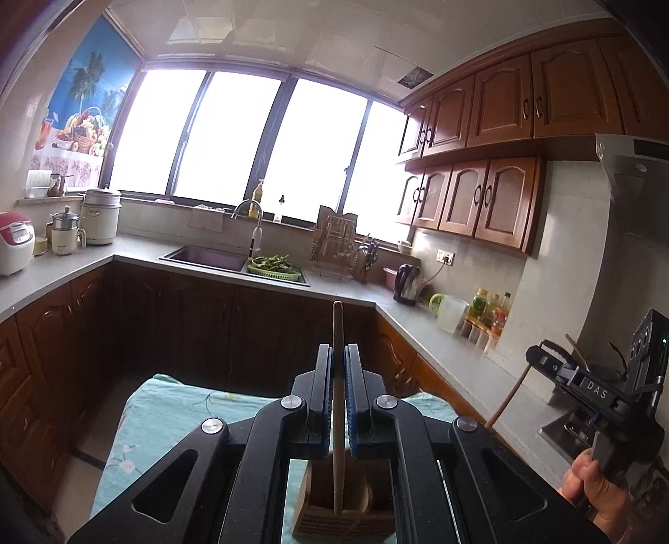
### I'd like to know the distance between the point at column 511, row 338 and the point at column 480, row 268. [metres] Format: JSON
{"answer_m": 0.69}

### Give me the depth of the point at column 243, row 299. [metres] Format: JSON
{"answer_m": 1.19}

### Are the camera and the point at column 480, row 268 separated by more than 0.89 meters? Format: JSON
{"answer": true}

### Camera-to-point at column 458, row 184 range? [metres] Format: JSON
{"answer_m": 1.32}

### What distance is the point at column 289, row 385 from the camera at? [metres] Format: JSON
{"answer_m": 1.38}

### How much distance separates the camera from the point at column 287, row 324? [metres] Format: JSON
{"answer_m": 1.29}

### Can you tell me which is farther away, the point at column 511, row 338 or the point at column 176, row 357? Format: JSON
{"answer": "point at column 176, row 357"}

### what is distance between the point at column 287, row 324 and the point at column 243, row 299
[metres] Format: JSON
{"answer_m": 0.26}

